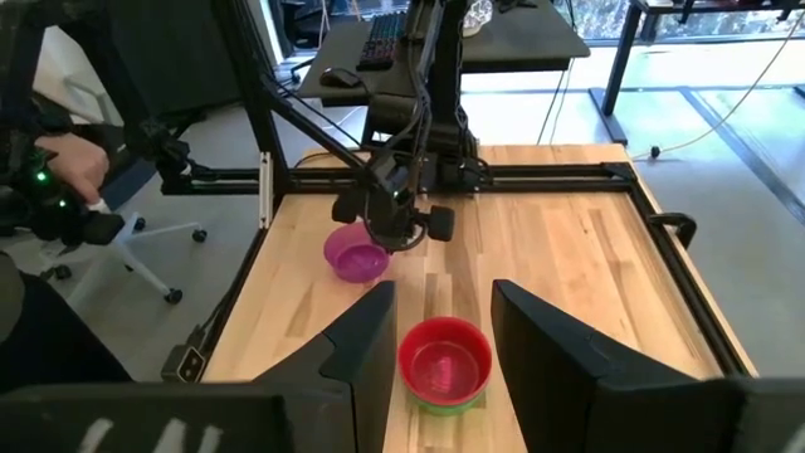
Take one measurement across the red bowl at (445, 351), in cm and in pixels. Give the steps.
Actual size ~ 10.9 cm
Edges: (444, 317), (444, 405)
Size in the image = 405 - 317 = 88 px
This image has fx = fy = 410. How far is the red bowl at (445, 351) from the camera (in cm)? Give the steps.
Distance = focal length * actual size / size in the image = 410 * 10.9 / 88 = 50.8 cm
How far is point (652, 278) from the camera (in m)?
0.671
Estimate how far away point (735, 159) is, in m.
2.405
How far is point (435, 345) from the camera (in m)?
0.560
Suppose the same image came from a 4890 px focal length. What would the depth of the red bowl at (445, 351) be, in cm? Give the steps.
Distance = focal length * actual size / size in the image = 4890 * 10.9 / 88 = 605.7 cm
